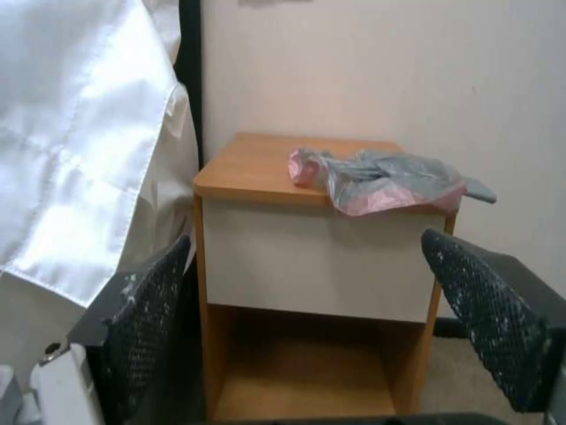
The surface at (187,71) is at a depth of 66.4 centimetres.
The distance from the camera to the surface at (505,337) is 8.1 centimetres.
Of the surface at (385,399) and the surface at (26,87), the more distant from the viewpoint is the surface at (385,399).
The actual distance between the surface at (505,337) and the surface at (187,71) is close to 70.8 centimetres.
